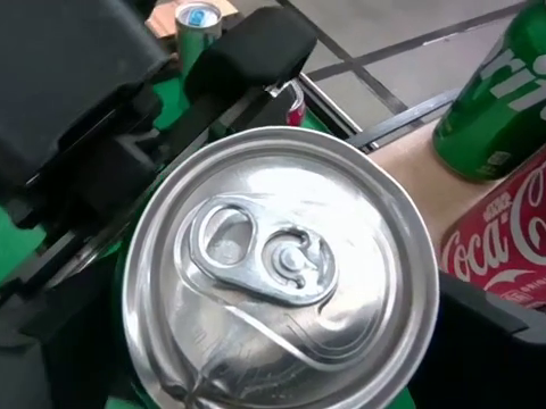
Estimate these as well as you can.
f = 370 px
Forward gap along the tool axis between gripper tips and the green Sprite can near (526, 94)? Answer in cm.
13.0 cm

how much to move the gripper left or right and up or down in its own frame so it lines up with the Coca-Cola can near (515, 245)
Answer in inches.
right: 5.4 in, down: 1.2 in

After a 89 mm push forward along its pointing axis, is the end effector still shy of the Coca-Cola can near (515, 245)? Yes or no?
no

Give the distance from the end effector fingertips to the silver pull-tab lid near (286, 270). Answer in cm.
4.1 cm

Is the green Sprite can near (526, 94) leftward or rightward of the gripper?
right

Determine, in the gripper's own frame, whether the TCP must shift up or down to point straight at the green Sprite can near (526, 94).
up

